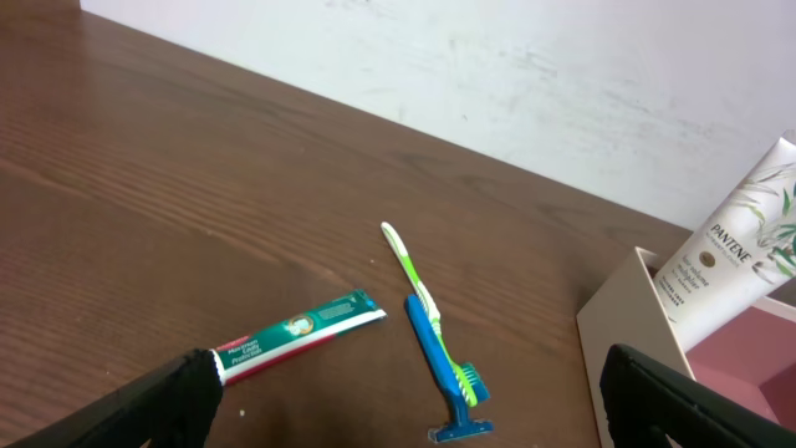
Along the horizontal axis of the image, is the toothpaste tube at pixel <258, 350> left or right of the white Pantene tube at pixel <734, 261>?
Left.
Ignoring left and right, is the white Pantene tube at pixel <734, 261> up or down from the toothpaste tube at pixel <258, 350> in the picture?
Up.
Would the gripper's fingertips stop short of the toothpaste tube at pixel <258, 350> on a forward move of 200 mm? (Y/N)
N.
